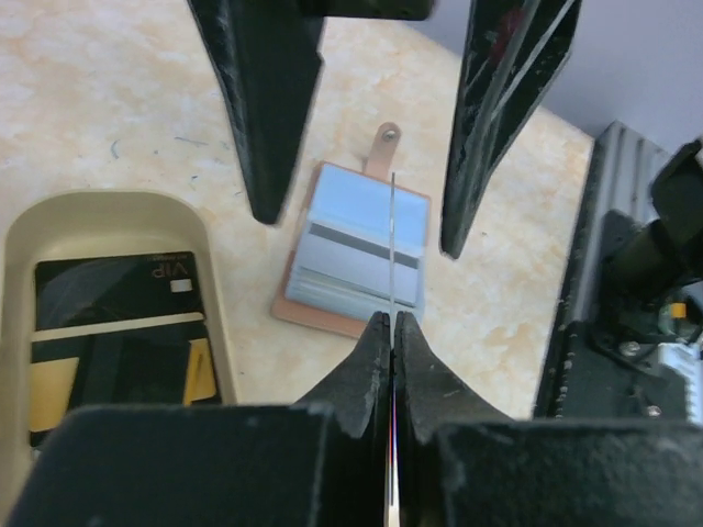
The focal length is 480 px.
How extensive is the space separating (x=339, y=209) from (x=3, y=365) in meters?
0.227

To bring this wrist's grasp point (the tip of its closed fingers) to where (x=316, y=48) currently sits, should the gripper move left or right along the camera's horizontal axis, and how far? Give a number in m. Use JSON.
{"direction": "left", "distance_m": 0.025}

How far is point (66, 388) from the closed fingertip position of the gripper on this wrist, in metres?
0.193

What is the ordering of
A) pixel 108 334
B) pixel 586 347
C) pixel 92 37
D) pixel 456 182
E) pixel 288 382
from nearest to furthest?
pixel 456 182, pixel 108 334, pixel 288 382, pixel 586 347, pixel 92 37

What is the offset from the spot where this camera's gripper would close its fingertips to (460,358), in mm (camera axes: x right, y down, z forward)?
(67, 50, 195)

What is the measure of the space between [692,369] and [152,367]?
1.434 feet

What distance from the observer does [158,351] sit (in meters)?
0.271

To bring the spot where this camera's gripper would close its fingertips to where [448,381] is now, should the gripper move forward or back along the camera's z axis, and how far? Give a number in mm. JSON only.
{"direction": "back", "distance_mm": 57}

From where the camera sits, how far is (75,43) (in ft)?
1.366

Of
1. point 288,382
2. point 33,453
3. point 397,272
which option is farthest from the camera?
point 397,272

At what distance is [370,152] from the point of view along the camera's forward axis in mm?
447

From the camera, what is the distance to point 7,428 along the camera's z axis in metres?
0.228

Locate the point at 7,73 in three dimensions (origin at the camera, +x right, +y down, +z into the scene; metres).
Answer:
(-0.257, -0.143, 0.377)

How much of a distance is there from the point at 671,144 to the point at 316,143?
0.523 m

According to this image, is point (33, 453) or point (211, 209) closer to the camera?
point (33, 453)

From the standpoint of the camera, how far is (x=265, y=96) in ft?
0.441

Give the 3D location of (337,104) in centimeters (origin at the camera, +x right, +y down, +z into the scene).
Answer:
(-1.3, -15.8, 47.5)

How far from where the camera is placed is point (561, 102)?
2.162ft

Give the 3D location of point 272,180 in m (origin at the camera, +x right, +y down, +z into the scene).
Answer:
(-0.023, -0.025, 0.145)

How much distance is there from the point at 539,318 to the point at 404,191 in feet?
0.524

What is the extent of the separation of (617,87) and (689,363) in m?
0.397

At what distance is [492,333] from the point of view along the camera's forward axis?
366 millimetres

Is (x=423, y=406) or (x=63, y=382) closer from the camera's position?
(x=423, y=406)

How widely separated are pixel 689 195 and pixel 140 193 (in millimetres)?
384

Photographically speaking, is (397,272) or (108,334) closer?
(108,334)

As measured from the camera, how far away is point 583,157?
564 millimetres

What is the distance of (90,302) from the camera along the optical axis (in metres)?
0.283
